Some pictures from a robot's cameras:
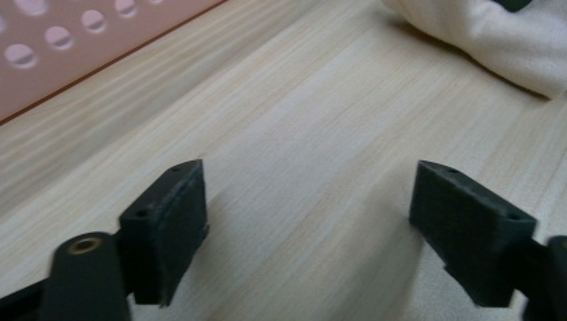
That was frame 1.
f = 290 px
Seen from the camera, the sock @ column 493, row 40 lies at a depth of 0.132 metres.
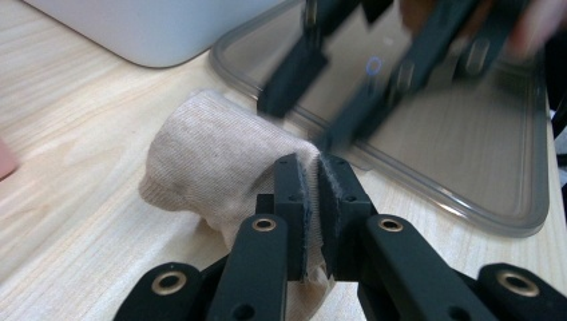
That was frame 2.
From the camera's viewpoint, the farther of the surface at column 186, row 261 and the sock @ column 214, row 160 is the surface at column 186, row 261.
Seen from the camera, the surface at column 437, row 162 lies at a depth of 0.183 metres.
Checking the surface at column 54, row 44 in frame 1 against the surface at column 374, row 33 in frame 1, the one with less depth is the surface at column 54, row 44 in frame 1.
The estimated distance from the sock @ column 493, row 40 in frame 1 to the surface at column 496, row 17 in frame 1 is 0.010 metres.
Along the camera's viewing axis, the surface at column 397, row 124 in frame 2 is 0.199 metres out.
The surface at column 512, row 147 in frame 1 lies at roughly 0.121 metres from the camera.
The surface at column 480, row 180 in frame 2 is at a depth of 0.179 metres.
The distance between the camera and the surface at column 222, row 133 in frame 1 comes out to 0.124 metres.
